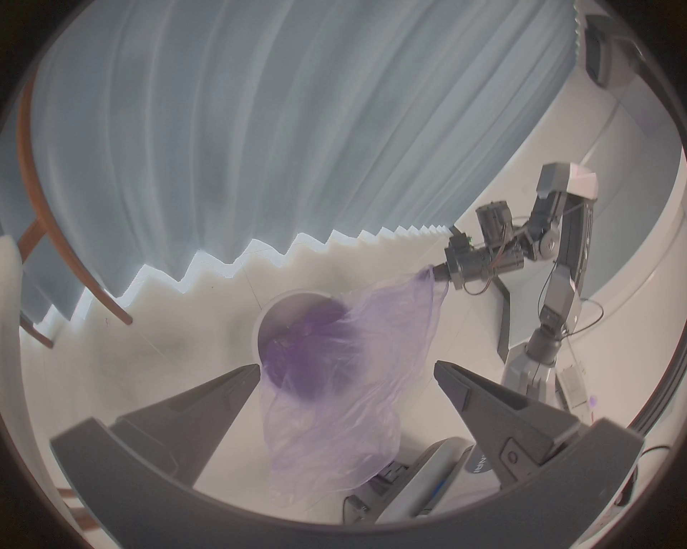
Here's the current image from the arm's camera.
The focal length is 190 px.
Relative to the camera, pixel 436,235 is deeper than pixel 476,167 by 0.688 meters.
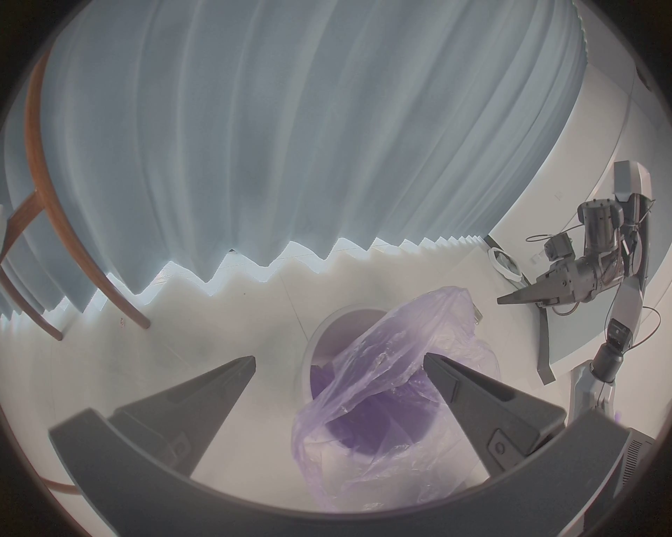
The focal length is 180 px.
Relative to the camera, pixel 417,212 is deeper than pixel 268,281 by 0.173 meters.
